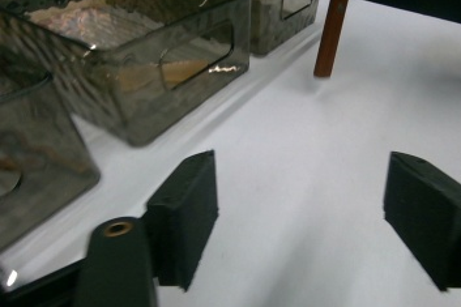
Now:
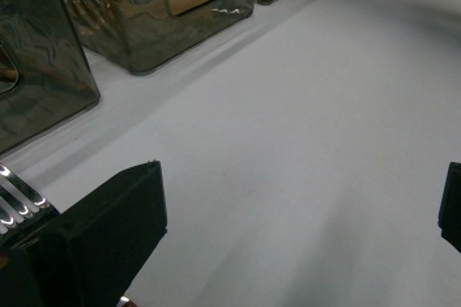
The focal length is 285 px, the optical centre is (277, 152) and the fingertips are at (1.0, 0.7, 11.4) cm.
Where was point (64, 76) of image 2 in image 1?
[66, 160]
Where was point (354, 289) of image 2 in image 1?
out of view
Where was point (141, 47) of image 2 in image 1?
[140, 119]
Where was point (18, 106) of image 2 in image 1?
[23, 195]
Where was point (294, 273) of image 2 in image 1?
out of view
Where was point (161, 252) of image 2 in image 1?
out of view
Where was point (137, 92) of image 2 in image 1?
[137, 166]
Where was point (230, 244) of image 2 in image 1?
out of view
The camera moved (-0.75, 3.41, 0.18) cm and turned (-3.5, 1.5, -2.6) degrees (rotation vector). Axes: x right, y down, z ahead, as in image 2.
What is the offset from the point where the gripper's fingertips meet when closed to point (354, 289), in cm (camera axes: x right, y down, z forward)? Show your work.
Same point in image 1: out of view, so can't triangulate
Estimated depth ≈ 13.1 cm
Right of the camera = (x - centre x) * depth / focal length = (354 - 277) * 13.1 / 285 = 3.5 cm
Down from the camera = (y - centre y) * depth / focal length = (289 - 152) * 13.1 / 285 = 6.3 cm
Offset = (right, down, depth) - fingertips = (3.5, 6.3, 13.1) - (1.0, 0.7, 11.4) = (2.5, 5.6, 1.7) cm
Would closing now pinch that exact spot? no
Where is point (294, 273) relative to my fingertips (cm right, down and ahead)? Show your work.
Same point in image 1: out of view, so can't triangulate
Estimated depth ≈ 13.2 cm
Right of the camera = (x - centre x) * depth / focal length = (294 - 277) * 13.2 / 285 = 0.8 cm
Down from the camera = (y - centre y) * depth / focal length = (273 - 152) * 13.2 / 285 = 5.6 cm
Offset = (right, down, depth) - fingertips = (0.8, 5.6, 13.2) - (1.0, 0.7, 11.4) = (-0.2, 4.9, 1.8) cm
Would closing now pinch that exact spot? no
